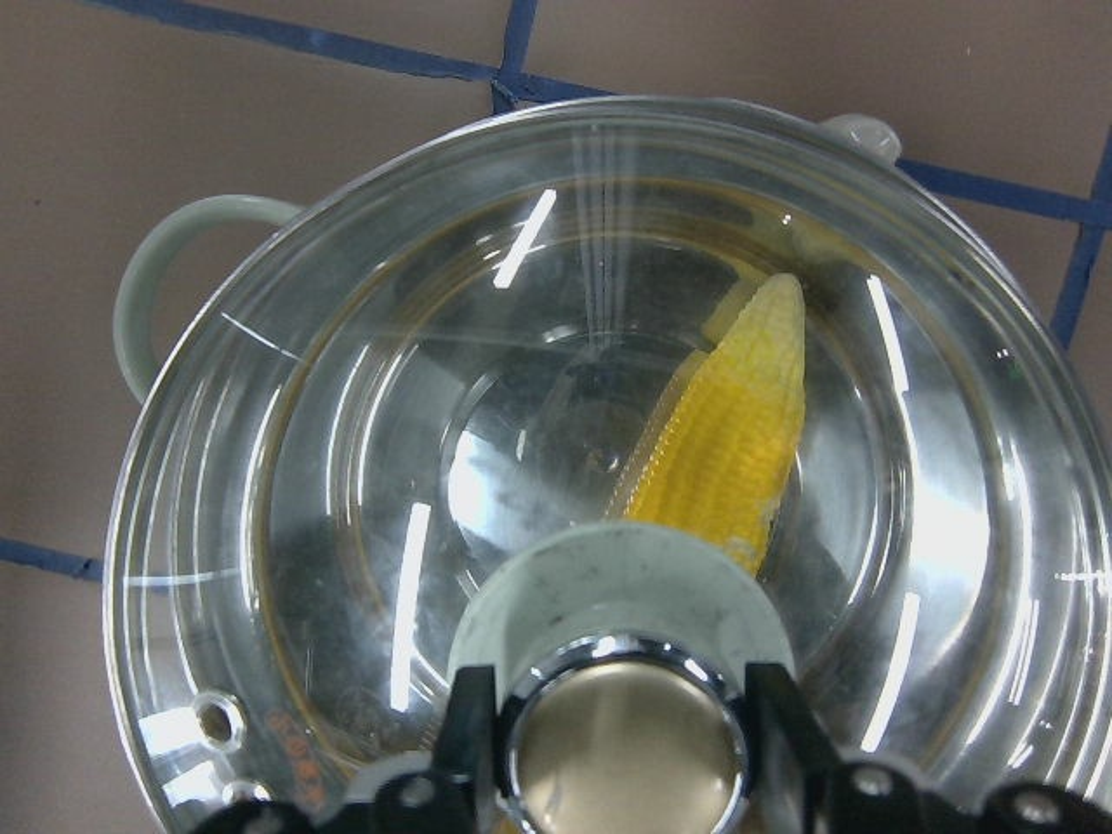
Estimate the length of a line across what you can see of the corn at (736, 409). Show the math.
Actual span ≈ 4.2 cm
Edge pixels: (671, 382), (798, 435)
Apparent span = sqrt((798 - 671)^2 + (435 - 382)^2) = 138 px
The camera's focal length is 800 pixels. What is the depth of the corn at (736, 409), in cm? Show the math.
Distance = focal length * actual span / apparent span = 800 * 4.2 / 138 = 24.3 cm
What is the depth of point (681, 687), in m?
0.132
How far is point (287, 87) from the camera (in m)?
0.322
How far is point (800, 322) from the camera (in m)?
0.242
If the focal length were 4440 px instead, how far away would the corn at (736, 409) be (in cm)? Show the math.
Distance = focal length * actual span / apparent span = 4440 * 4.2 / 138 = 135.1 cm
